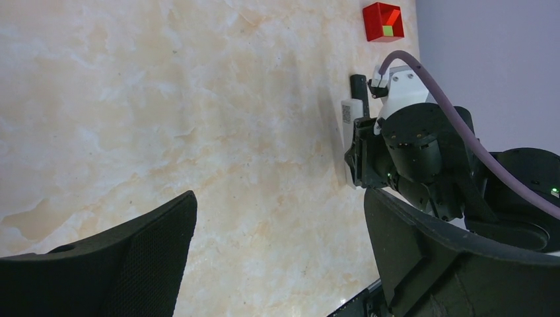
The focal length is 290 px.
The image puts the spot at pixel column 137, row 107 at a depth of 11in.
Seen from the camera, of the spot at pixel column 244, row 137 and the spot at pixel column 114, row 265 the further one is the spot at pixel column 244, row 137.
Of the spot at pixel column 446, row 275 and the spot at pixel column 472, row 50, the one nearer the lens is the spot at pixel column 446, row 275.
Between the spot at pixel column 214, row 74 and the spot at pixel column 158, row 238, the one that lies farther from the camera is the spot at pixel column 214, row 74.
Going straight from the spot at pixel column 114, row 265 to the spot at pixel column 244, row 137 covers 12in.
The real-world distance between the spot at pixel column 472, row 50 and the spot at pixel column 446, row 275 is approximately 31in.
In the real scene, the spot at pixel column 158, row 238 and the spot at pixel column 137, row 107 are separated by 9in, point to point.
